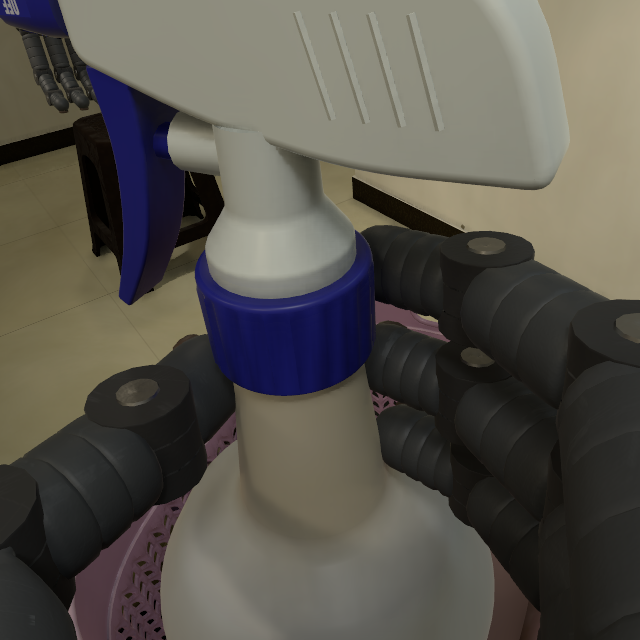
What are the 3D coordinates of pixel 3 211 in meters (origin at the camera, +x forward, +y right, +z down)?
(2.480, -1.317, -0.451)

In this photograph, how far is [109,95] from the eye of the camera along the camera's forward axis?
9.8 centimetres

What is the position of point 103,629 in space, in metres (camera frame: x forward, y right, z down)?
(0.205, -0.074, 0.106)

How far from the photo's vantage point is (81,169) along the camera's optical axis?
1922 mm

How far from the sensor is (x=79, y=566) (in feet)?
0.310

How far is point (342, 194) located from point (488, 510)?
2304 mm

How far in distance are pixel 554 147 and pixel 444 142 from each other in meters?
0.013

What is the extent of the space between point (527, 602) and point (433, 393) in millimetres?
220

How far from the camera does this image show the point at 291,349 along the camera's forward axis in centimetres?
10.2

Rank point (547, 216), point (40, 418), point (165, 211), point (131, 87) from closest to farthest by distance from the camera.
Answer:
point (131, 87) < point (165, 211) < point (40, 418) < point (547, 216)

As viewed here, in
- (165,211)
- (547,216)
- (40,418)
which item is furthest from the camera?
(547,216)

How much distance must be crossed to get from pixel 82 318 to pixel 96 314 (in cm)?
4.2

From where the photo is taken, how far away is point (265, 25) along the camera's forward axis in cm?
7.7

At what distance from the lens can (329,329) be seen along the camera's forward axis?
0.335 feet

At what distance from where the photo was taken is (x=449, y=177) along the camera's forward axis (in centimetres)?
7.7

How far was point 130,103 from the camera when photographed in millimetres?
97

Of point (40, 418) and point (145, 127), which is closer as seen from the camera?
point (145, 127)

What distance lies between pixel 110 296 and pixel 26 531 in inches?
75.82

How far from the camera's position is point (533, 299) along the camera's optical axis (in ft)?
0.287

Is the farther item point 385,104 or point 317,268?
point 317,268

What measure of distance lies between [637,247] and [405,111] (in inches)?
60.26

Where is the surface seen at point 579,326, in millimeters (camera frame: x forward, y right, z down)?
(78, 34, 1)

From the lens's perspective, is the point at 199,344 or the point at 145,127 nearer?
the point at 145,127
